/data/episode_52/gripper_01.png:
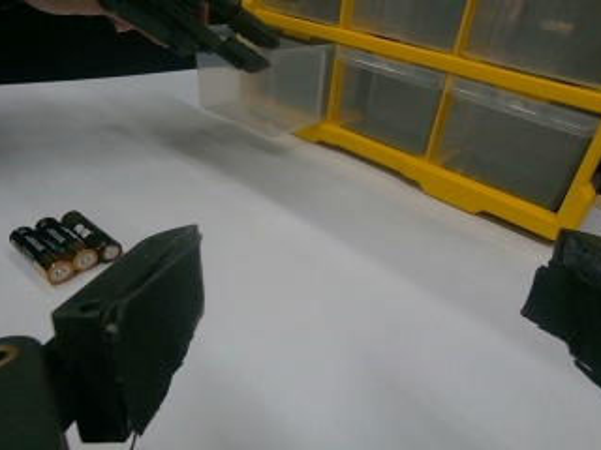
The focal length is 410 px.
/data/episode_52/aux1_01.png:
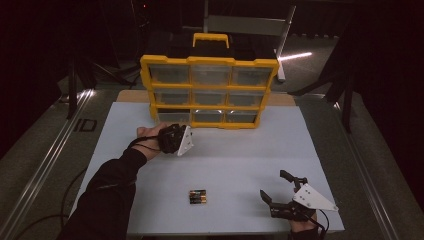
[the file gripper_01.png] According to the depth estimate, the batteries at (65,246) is 24.5 centimetres from the camera.
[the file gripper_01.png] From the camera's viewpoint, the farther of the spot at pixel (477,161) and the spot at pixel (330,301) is the spot at pixel (477,161).
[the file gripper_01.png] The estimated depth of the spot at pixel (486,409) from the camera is 18.7 centimetres.
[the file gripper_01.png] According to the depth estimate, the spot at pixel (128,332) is 6.8 centimetres from the camera.
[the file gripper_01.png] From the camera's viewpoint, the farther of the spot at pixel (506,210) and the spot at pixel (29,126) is the spot at pixel (29,126).
